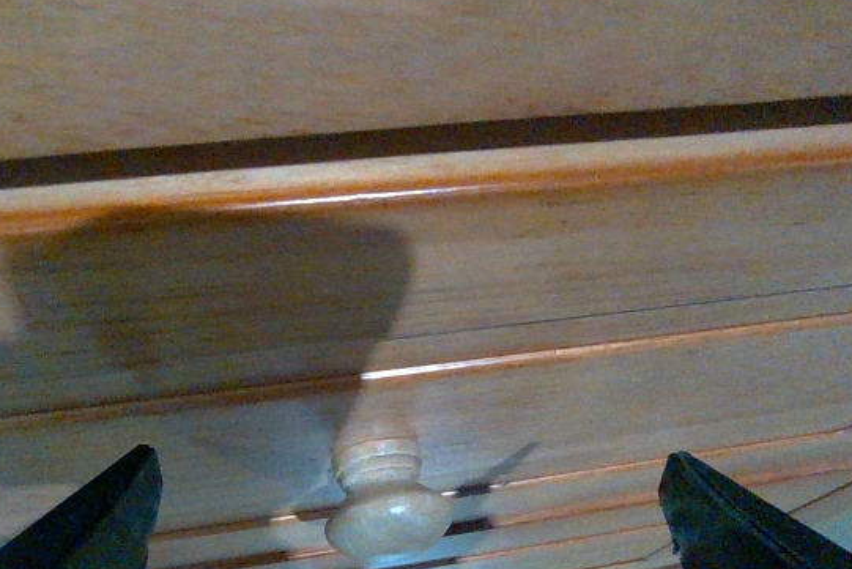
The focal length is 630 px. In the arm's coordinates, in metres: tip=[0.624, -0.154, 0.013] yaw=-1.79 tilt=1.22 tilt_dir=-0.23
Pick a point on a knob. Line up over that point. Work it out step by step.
Knob: pixel (388, 513)
Where the gripper would land: (407, 474)
Error right in the image ≈ -0.002 m
Error up in the image ≈ -0.001 m
Image right, in the arm's axes = (cos(yaw), sin(yaw)) = (cos(-1.79), sin(-1.79)) = (-0.217, -0.976)
Image up, in the arm's axes = (-sin(yaw), cos(yaw)) = (0.976, -0.217)
Move = error right × image right + error up × image up = -0.002 × (-0.217, -0.976) + (-0.001) × (0.976, -0.217) = (-0.001, 0.002) m
New position = tip + move = (0.624, -0.154) + (-0.001, 0.002) = (0.623, -0.152) m
Distance to move = √((-0.001)² + 0.002²) = 0.002 m
Already lined up (within 0.02 m)? 0.002 < 0.02, so yes
